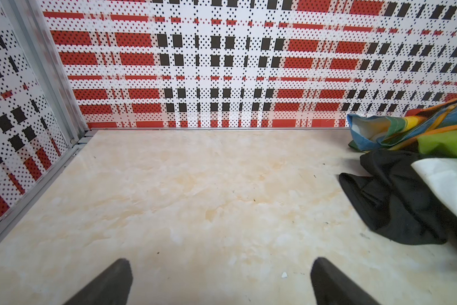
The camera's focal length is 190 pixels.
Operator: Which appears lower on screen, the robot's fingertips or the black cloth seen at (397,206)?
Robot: the robot's fingertips
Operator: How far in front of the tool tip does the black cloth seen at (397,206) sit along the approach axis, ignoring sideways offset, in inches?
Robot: 5.7
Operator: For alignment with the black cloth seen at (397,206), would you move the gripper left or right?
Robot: right
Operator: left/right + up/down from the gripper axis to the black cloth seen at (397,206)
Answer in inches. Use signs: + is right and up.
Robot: [9.8, -3.2]
